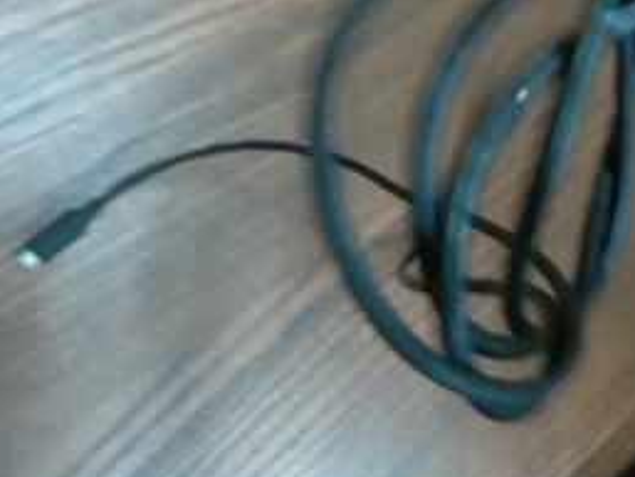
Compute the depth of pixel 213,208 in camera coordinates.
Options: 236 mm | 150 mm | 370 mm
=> 370 mm
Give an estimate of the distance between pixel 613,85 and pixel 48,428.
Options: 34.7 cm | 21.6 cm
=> 34.7 cm
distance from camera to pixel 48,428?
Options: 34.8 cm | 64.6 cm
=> 34.8 cm
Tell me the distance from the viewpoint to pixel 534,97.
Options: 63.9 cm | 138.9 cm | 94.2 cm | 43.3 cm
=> 43.3 cm
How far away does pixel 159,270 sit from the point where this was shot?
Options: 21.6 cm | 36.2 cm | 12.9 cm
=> 36.2 cm
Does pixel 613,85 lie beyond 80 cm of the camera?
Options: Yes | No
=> No
